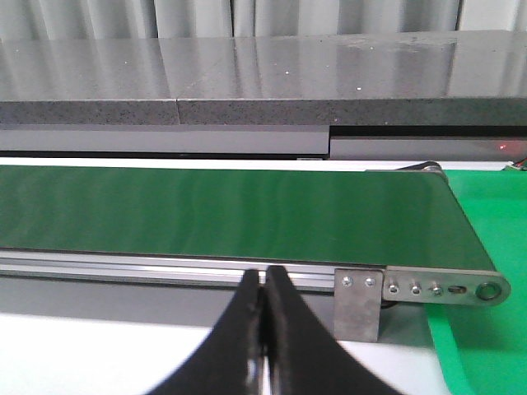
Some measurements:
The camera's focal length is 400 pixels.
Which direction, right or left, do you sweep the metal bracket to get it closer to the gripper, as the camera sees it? left
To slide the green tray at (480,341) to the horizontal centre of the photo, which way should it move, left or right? left
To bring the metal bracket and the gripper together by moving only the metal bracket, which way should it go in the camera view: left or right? left
